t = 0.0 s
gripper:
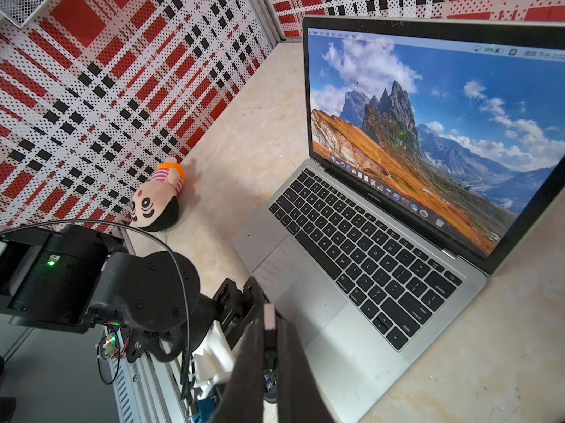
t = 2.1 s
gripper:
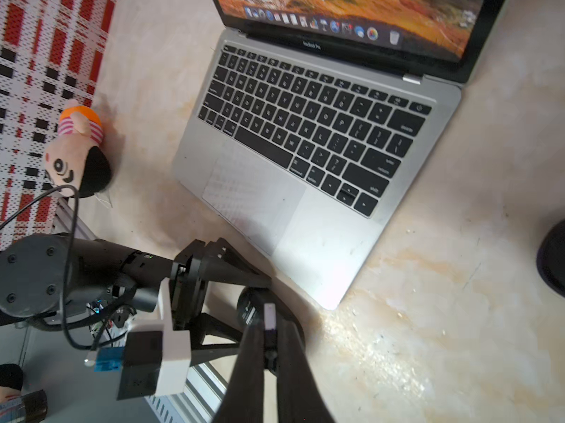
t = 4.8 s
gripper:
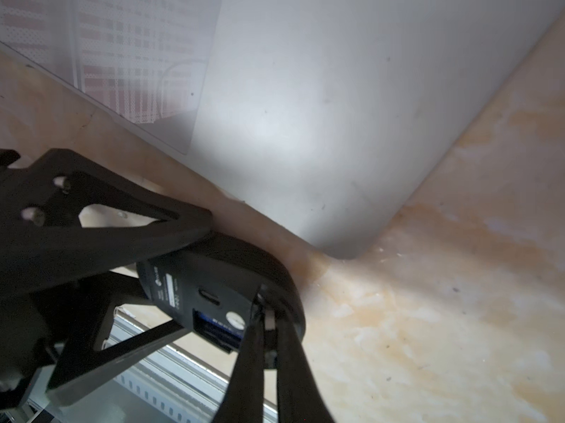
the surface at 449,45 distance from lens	0.069 m
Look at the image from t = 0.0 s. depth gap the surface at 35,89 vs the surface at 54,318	0.287 m
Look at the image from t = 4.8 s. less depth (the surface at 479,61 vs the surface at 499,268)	The surface at 479,61
